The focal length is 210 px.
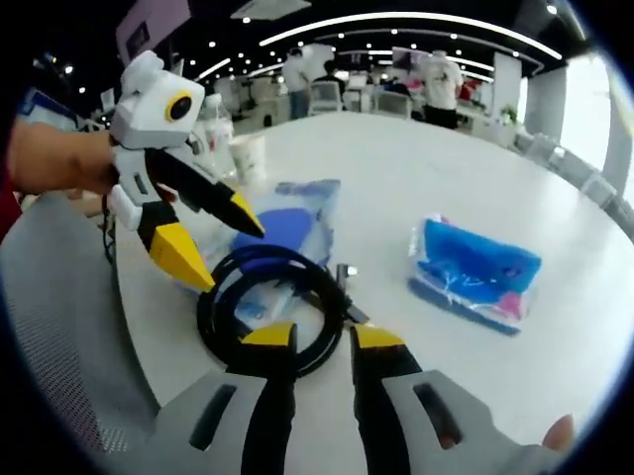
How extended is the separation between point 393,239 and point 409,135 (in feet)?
1.85

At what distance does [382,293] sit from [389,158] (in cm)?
34.5

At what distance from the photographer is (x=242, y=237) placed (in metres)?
0.22

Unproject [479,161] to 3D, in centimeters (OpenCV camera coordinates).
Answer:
(44.7, -20.2, 44.3)

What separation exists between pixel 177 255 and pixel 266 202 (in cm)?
19.4

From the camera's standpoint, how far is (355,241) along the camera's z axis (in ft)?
0.74

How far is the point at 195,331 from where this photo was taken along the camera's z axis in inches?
5.75

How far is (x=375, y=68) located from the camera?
2.74 meters

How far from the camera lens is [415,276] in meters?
0.17

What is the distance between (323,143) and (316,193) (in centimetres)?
31.2

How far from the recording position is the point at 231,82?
3834 mm

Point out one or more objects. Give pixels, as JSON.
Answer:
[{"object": "coiled cable", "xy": [264, 306]}]

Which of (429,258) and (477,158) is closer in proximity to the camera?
(429,258)

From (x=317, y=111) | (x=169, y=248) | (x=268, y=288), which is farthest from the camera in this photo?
(x=317, y=111)

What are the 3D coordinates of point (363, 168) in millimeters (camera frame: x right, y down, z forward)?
(79, -123, 381)

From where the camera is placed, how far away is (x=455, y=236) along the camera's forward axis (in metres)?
0.17

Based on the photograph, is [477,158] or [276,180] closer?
[276,180]

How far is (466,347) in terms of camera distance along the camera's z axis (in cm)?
11.9
